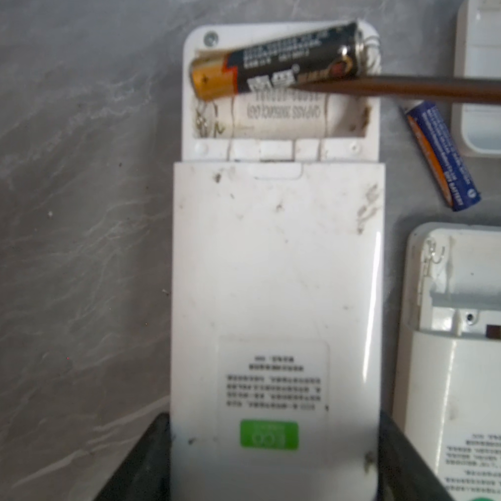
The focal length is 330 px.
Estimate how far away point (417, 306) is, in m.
0.12
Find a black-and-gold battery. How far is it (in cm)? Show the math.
Position in the image: (316, 55)
Edges: (193, 86), (363, 46)
Span in pixels = √((363 − 193)² + (86 − 46)²) = 175 px
Actual span ≈ 4.5 cm
Depth = focal length × actual span ÷ span in pixels = 330 × 4.5 ÷ 175 = 8.5 cm
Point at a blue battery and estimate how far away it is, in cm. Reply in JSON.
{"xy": [425, 119], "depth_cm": 11.7}
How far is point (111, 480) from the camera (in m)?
0.07
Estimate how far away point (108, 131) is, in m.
0.13
